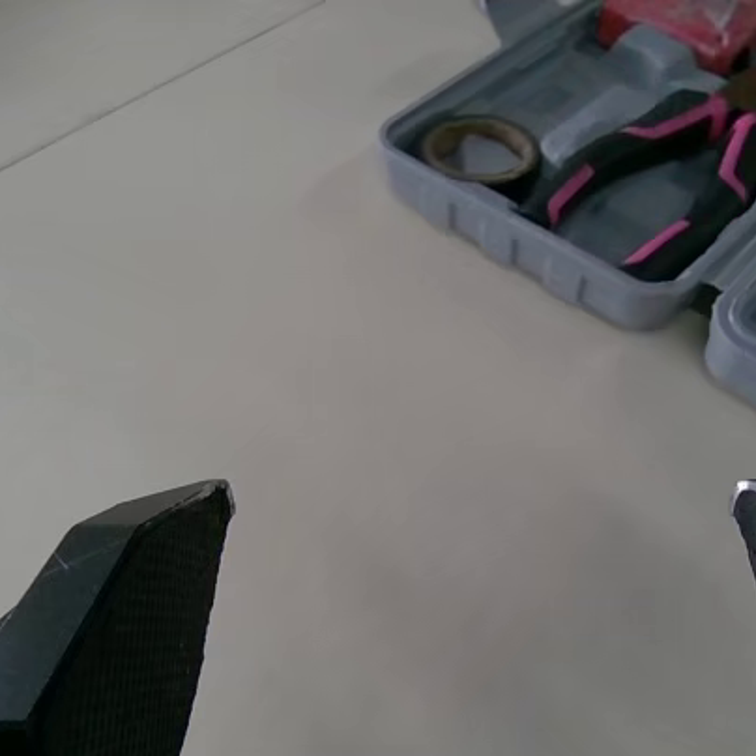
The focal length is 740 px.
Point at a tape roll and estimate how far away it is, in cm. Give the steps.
Location: (442, 141)
Edge pixels: (429, 132), (539, 169)
Size in pixels = √((539 − 429)² + (169 − 132)²) = 116 px
Actual size ≈ 4.1 cm
Depth = focal length × actual size / size in pixels = 740 × 4.1 / 116 = 26.2 cm
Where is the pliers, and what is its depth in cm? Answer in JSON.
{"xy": [745, 116], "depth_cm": 26.0}
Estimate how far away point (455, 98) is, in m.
0.267
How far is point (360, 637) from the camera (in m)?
0.169
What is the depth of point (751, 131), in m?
0.256
